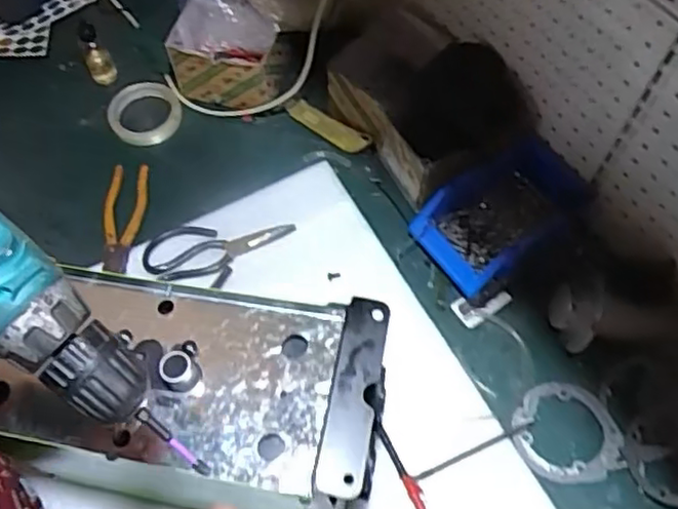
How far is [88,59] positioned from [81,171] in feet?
0.556

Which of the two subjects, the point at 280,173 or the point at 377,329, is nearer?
the point at 377,329

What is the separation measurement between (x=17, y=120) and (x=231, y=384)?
601 mm

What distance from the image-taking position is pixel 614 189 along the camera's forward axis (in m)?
0.770

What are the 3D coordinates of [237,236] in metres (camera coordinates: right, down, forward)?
(-0.125, -0.022, 0.829)

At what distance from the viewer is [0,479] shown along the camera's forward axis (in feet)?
1.284

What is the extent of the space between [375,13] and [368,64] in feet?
0.215

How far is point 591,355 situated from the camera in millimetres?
786

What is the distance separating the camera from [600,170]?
777 mm

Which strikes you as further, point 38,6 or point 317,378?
point 38,6

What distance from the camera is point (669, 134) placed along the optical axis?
672 millimetres

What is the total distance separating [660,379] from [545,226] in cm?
20.3

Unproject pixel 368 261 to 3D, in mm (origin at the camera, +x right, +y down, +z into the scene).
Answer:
(35, 8, 819)

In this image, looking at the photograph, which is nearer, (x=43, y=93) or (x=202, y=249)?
(x=202, y=249)

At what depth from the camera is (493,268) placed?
0.782 m

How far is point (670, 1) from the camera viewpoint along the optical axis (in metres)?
0.593

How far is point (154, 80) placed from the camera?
935 millimetres

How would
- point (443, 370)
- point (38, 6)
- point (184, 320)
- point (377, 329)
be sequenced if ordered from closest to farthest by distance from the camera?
point (377, 329)
point (184, 320)
point (443, 370)
point (38, 6)

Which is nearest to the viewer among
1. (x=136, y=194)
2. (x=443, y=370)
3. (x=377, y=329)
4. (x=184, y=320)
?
(x=377, y=329)

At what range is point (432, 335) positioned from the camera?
0.786 meters

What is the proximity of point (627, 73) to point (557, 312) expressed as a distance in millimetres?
254

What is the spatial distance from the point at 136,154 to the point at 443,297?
0.438 metres

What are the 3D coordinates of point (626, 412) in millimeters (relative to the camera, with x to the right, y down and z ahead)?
(308, 169, 747)
